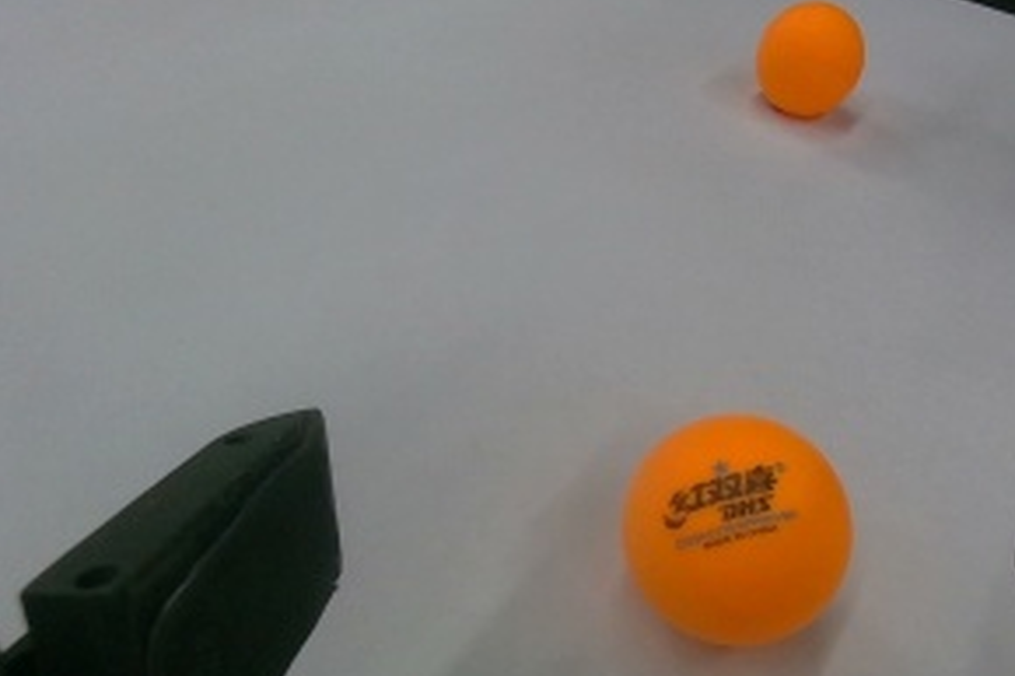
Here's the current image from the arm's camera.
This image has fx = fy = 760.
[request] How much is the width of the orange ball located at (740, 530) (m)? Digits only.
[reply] 0.037
